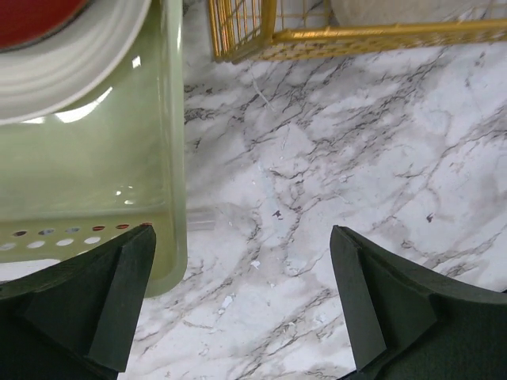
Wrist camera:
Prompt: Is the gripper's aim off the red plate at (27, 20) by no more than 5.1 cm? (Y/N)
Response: N.

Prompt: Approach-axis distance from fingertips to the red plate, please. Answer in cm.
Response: 8.7

